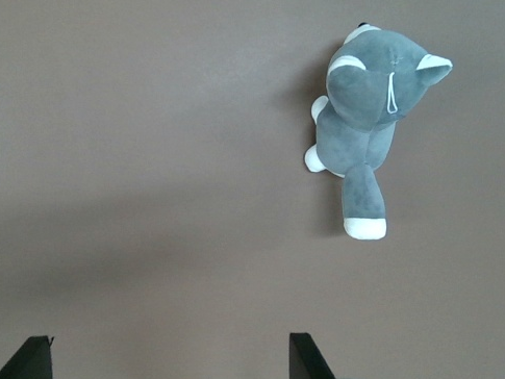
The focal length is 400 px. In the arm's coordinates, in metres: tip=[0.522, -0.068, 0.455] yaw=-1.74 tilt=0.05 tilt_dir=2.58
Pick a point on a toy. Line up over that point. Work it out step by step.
Toy: at (380, 72)
Where the gripper would land: (192, 185)
Error right in the picture ~ 0.211 m
Error up in the picture ~ 0.144 m
Picture right, in the arm's axes = (cos(yaw), sin(yaw)) = (cos(-1.74), sin(-1.74)) = (-0.168, -0.986)
Picture up, in the arm's axes = (-sin(yaw), cos(yaw)) = (0.986, -0.168)
Move = error right * picture right + error up * picture up = 0.211 * (-0.168, -0.986) + 0.144 * (0.986, -0.168) = (0.107, -0.232) m
Target = tip + move = (0.522, -0.068) + (0.107, -0.232) = (0.629, -0.300) m
Length of the move = sqrt(0.107**2 + (-0.232)**2) = 0.255 m
Lined up before the move (within 0.02 m)? 0.255 >= 0.02, so no
